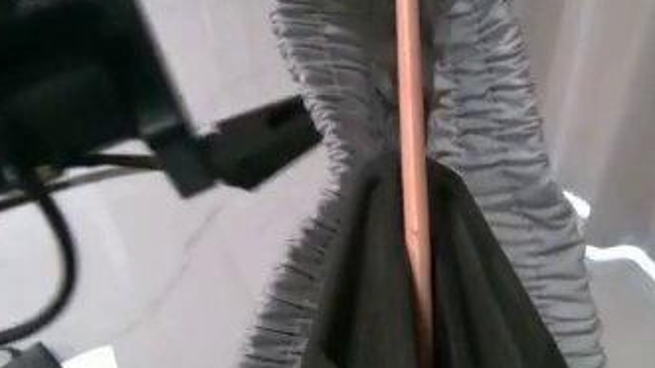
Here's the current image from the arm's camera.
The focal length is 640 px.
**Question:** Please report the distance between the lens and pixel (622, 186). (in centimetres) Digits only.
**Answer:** 143

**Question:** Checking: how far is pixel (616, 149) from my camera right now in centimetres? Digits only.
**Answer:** 138

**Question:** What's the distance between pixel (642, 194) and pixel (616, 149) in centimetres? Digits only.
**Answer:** 13

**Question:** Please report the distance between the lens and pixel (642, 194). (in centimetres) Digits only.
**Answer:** 141

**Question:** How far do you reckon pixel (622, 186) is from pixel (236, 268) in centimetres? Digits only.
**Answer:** 92

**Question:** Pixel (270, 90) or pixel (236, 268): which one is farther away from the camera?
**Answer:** pixel (270, 90)

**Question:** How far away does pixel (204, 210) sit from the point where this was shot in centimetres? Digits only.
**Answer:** 167

